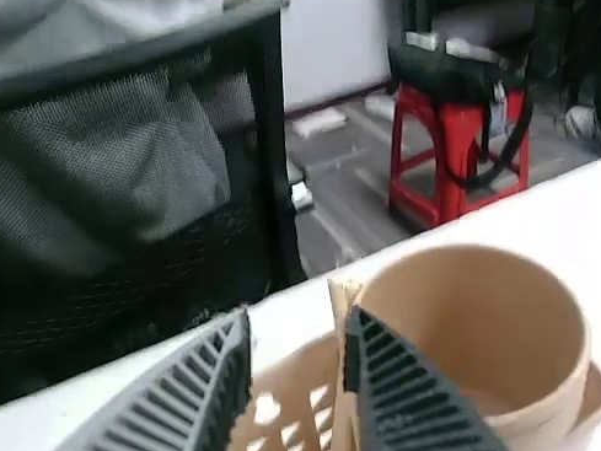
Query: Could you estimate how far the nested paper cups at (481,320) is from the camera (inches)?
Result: The nested paper cups at (481,320) sits about 8.6 inches away.
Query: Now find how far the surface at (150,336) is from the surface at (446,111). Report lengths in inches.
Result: Approximately 38.0 inches.
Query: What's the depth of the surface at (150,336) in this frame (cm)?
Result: 77.2 centimeters from the camera.
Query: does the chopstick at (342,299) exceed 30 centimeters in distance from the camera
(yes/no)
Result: no
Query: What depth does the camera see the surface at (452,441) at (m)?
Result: About 0.089 meters.
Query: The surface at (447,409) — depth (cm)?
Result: It's 9.7 centimeters away.
